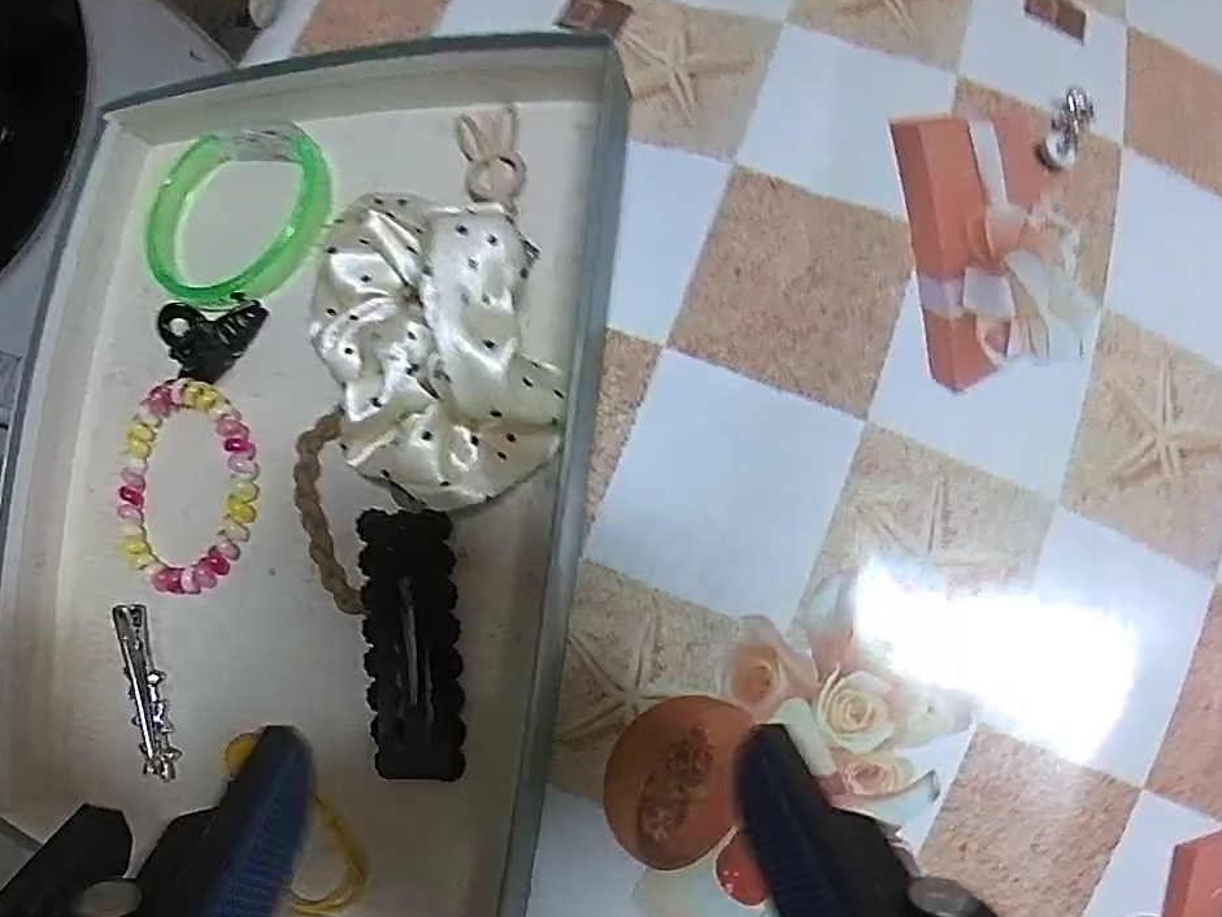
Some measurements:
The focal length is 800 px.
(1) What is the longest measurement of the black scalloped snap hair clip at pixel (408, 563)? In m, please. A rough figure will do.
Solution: Estimated 0.08 m.
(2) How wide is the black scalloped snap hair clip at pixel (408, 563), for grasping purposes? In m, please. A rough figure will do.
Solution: Something like 0.03 m.
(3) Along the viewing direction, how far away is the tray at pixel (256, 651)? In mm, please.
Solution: 253 mm, roughly.
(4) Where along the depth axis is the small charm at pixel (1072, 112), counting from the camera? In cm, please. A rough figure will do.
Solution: Roughly 20 cm.
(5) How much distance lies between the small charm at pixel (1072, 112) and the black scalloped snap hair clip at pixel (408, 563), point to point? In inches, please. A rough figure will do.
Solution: Approximately 11 in.
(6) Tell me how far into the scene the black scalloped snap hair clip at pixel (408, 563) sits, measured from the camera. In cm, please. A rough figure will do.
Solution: 23 cm.
